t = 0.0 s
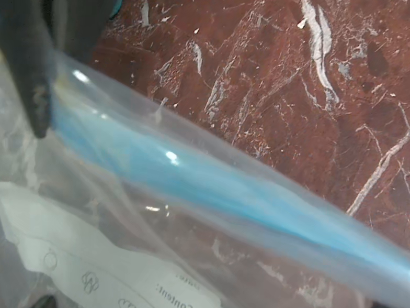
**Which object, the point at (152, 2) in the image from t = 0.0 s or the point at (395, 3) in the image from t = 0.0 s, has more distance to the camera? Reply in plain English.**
The point at (152, 2) in the image from t = 0.0 s is the more distant one.

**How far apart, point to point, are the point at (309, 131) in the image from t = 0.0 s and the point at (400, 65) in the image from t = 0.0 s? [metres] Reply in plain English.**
Close to 0.086 m.

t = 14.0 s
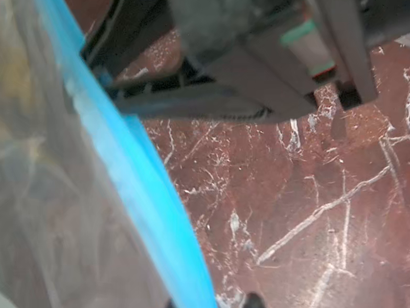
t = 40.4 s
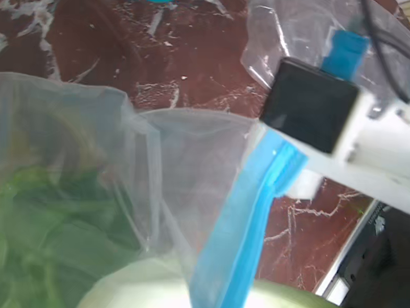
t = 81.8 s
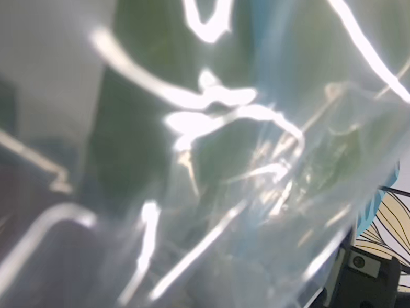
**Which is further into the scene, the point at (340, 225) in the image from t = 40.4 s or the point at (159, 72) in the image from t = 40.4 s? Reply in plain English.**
The point at (340, 225) in the image from t = 40.4 s, I'd say.

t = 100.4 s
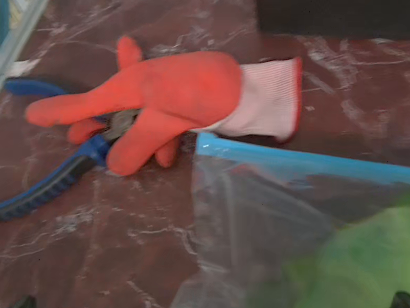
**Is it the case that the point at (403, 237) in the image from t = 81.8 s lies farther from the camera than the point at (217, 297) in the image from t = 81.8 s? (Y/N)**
Y

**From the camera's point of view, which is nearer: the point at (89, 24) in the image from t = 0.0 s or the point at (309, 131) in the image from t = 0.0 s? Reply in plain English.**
The point at (89, 24) in the image from t = 0.0 s is in front.

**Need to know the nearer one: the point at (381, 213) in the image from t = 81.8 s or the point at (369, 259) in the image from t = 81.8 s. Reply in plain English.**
the point at (369, 259) in the image from t = 81.8 s

